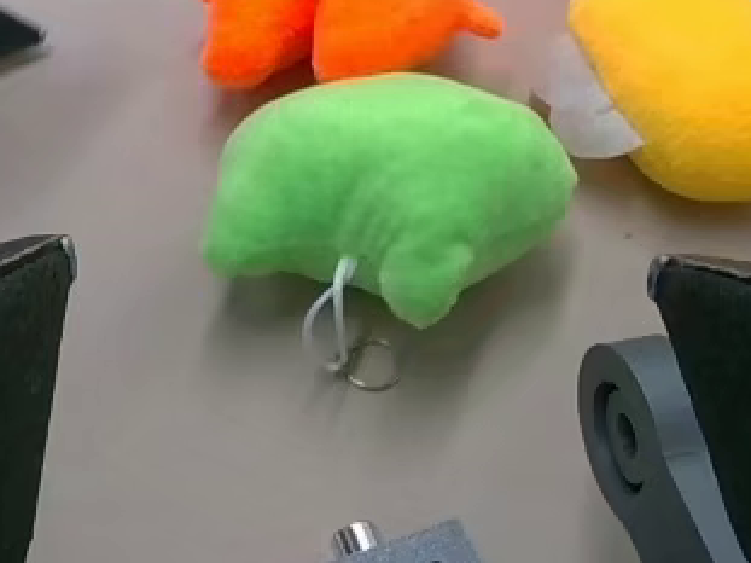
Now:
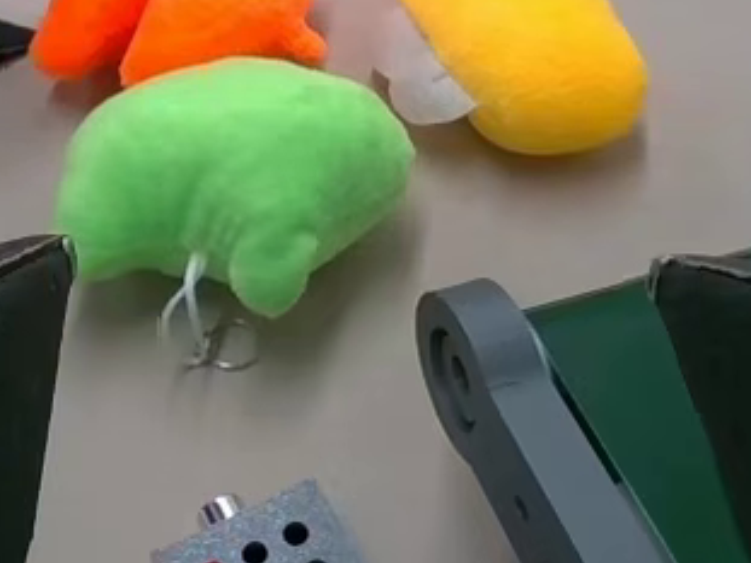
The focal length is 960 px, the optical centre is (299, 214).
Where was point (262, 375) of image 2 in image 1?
[400, 398]
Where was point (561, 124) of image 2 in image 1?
[733, 171]
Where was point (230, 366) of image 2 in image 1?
[367, 385]
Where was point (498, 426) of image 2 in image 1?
[668, 493]
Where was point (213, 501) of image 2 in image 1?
[348, 527]
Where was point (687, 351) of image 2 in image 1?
on the gripper
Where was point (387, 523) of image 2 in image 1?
out of view
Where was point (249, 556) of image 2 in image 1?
out of view
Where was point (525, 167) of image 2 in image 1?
[686, 211]
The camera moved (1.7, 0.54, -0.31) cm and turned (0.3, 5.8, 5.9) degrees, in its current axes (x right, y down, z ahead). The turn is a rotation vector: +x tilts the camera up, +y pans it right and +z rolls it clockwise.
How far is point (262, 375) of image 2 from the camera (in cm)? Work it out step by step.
Same point in image 1: (400, 398)
Lens distortion: small
Without the rotation = (400, 398) rotated by (-0.3, -5.8, -5.9) degrees = (321, 396)
Disparity in x = 321 - 262 = 59 px
Pixels from centre = 321 - 299 = 22 px
Depth = (focal length · move right - pixels from centre · move ahead) / disparity = (960 · 1.7 - 22 · (-0.31)) / 59 = (1632 - (-6.82)) / 59 = 1638.82 / 59 = 27.8 cm
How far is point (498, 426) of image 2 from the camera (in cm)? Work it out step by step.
Same point in image 1: (668, 493)
Lens distortion: small
Without the rotation = (668, 493) rotated by (-0.3, -5.8, -5.9) degrees = (587, 456)
Disparity in x = 587 - 498 = 89 px
Pixels from centre = 587 - 299 = 288 px
Depth = (focal length · move right - pixels from centre · move ahead) / disparity = (960 · 1.7 - 288 · (-0.31)) / 89 = (1632 - (-89.28)) / 89 = 1721.28 / 89 = 19.3 cm
